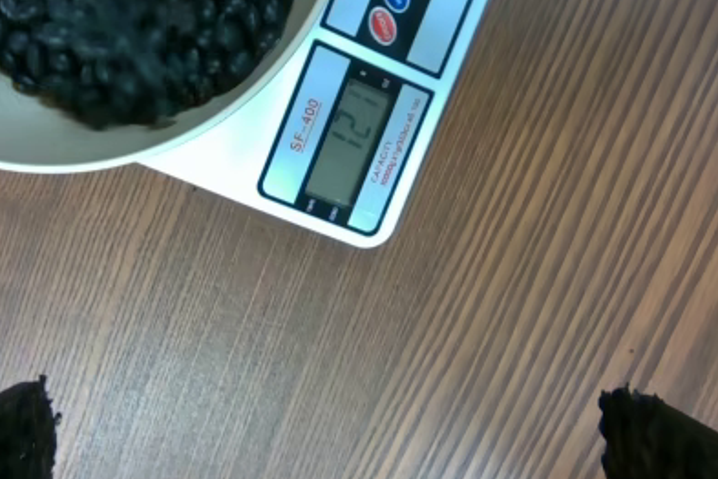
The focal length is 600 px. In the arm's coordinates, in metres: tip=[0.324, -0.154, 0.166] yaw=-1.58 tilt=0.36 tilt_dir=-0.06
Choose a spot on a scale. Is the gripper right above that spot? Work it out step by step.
Scale: pixel (344, 116)
Where the gripper would land: (333, 246)
Offset right in the image ~ 0.003 m
Offset up in the image ~ 0.058 m
Image right, in the arm's axes = (cos(yaw), sin(yaw)) = (cos(-1.58), sin(-1.58)) = (-0.009, -1.000)
Image up, in the arm's axes = (-sin(yaw), cos(yaw)) = (1.000, -0.009)
Move = offset right * image right + offset up * image up = 0.003 * (-0.009, -1.000) + 0.058 * (1.000, -0.009) = (0.058, -0.004) m
New position = tip + move = (0.324, -0.154) + (0.058, -0.004) = (0.382, -0.158) m
Length of the move = sqrt(0.058**2 + (-0.004)**2) = 0.058 m
Lined up (within 0.02 m)? 0.058 >= 0.02, so no
